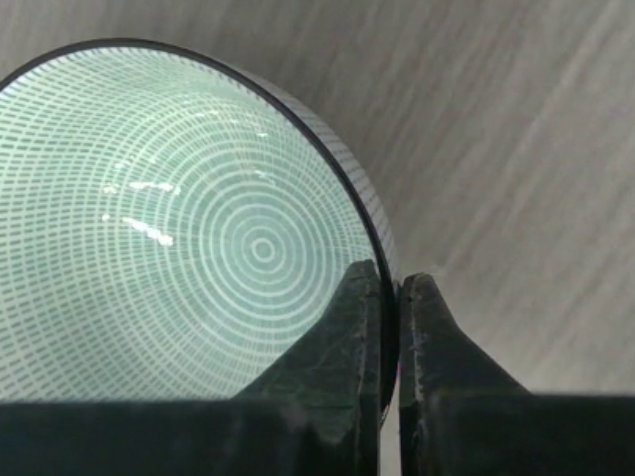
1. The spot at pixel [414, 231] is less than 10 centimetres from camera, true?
No
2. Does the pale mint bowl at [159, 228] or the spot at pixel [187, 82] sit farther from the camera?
The pale mint bowl at [159, 228]
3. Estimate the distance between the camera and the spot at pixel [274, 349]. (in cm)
17.9 centimetres
